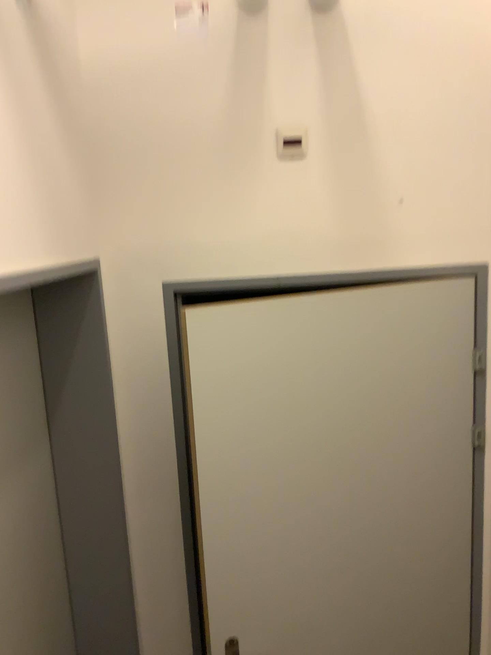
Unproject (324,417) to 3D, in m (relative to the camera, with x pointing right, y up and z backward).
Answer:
(0.22, -0.27, -1.50)

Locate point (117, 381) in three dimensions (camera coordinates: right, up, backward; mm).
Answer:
(-402, -193, -1717)

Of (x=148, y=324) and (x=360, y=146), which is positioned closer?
(x=360, y=146)

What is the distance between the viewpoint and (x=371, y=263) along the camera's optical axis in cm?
166

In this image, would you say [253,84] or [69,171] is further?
[253,84]

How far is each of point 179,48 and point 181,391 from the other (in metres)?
0.99

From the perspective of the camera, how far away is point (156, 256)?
166 centimetres

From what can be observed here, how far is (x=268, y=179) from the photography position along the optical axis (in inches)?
63.7

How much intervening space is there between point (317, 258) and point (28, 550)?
1.15 meters

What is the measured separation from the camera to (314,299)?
143cm

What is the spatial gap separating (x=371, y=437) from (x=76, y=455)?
877mm

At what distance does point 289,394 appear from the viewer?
1.44 metres

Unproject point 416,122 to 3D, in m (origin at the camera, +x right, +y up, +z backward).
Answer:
(0.51, 0.58, -1.60)

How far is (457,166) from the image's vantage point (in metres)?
1.62

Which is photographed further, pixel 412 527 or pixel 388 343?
pixel 412 527

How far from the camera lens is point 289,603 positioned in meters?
1.53

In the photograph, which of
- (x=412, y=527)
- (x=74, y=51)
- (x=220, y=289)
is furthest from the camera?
(x=412, y=527)

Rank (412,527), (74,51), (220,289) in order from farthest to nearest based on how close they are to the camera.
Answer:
(412,527)
(74,51)
(220,289)

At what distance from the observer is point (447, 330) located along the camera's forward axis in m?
1.63

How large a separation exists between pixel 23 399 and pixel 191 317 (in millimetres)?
526

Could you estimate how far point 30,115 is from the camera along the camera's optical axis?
1162mm

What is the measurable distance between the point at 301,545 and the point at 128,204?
1.11m

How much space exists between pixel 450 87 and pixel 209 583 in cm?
155
